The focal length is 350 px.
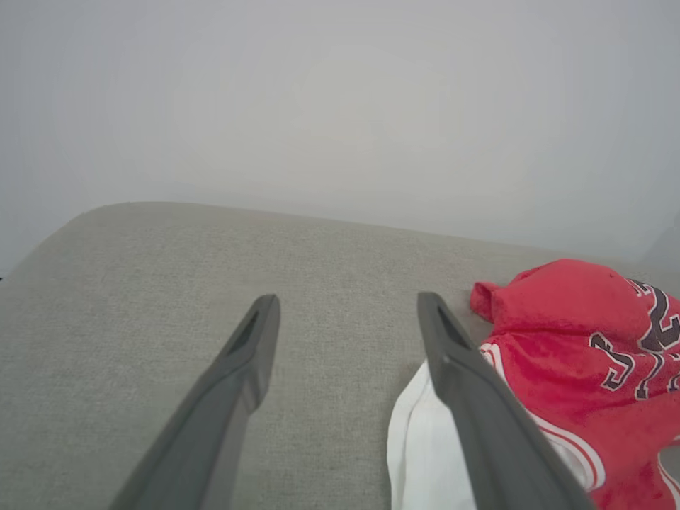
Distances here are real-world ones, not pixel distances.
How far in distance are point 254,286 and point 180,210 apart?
0.18m

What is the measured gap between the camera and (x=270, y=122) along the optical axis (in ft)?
1.72

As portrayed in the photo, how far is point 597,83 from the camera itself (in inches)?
19.73

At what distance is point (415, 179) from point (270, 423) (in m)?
0.47

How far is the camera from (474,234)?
0.67m

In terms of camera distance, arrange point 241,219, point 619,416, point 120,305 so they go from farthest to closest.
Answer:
point 241,219 > point 120,305 > point 619,416

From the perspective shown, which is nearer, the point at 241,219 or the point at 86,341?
the point at 86,341

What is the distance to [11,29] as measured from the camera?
439 millimetres

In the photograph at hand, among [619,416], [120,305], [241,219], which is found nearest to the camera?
[619,416]

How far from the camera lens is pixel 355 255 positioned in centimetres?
39.1

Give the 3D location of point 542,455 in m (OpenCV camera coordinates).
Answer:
(0.034, 0.033, 0.056)

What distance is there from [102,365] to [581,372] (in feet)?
1.15

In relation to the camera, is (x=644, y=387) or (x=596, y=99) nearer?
(x=644, y=387)

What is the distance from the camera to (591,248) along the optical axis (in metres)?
0.69

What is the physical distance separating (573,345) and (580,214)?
0.50m

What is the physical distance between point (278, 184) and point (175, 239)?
0.787 feet

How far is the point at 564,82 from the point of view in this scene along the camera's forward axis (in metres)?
0.50

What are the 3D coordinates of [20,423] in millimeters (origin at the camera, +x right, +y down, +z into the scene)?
(-199, 105, 217)

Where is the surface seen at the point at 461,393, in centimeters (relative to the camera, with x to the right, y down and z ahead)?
(2.5, 2.9, 7.2)

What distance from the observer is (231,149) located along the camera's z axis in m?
0.55

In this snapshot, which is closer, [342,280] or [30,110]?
[342,280]

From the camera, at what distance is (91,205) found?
606mm

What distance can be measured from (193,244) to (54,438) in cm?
20.6
